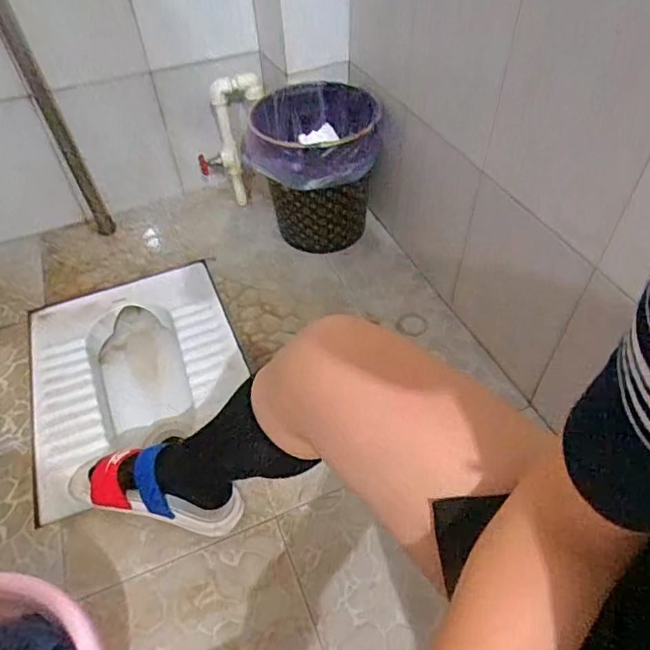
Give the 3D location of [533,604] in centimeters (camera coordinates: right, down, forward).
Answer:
(13.4, 17.9, 32.8)

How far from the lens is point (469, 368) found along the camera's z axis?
907mm

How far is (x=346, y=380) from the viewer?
1.392ft

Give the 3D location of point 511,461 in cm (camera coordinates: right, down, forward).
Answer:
(14.7, 10.8, 40.1)

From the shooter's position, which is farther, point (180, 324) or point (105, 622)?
point (180, 324)

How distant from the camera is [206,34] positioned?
4.085 feet

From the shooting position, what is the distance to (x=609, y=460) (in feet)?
1.02

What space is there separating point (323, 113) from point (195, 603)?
90.1cm

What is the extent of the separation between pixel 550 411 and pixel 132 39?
1.04m

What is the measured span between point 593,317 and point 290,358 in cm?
44.5

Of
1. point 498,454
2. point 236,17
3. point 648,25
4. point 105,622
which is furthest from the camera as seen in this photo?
point 236,17

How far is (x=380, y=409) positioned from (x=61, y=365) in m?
0.76

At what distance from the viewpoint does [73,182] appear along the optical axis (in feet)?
3.81

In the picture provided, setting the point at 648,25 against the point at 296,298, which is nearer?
the point at 648,25

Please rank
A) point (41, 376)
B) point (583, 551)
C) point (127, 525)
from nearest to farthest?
point (583, 551)
point (127, 525)
point (41, 376)

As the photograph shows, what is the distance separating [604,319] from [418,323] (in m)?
0.37

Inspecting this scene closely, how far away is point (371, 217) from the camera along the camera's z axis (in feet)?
3.44

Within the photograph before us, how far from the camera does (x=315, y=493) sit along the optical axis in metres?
0.77

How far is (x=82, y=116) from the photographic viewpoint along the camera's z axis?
3.529 ft

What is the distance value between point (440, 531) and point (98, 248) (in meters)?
1.04

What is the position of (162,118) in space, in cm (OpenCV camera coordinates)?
(-36.1, -46.0, 113.6)

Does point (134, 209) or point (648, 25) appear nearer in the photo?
point (648, 25)

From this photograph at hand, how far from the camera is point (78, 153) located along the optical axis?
3.676 feet
